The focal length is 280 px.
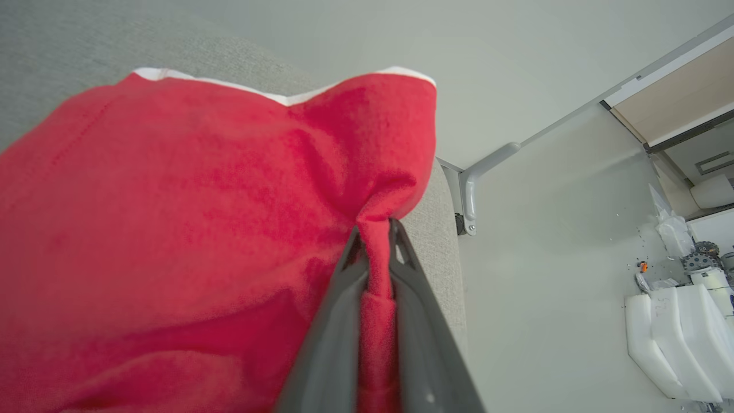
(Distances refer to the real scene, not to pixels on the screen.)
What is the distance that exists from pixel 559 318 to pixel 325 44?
1235 mm

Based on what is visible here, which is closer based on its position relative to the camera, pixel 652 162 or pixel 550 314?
pixel 550 314

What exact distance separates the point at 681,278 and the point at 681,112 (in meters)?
1.53

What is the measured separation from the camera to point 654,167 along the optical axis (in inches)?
105.34

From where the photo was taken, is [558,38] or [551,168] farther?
[551,168]

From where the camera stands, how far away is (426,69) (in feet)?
1.83

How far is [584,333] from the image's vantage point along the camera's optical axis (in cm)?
109.7

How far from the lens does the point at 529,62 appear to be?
0.53 meters

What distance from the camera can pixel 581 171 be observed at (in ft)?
5.43

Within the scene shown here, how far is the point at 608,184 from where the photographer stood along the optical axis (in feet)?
6.12

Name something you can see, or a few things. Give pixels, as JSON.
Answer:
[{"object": "garment", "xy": [171, 229]}]

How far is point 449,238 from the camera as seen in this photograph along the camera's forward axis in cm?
28.1

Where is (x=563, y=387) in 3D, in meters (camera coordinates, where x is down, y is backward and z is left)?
(0.619, -0.926, -0.671)

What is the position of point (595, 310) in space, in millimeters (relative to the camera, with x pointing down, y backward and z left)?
(464, -1212, -1012)

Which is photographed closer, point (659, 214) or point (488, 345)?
point (488, 345)

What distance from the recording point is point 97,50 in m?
0.15

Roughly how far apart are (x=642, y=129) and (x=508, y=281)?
292.4 cm

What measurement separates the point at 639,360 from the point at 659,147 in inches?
105.46
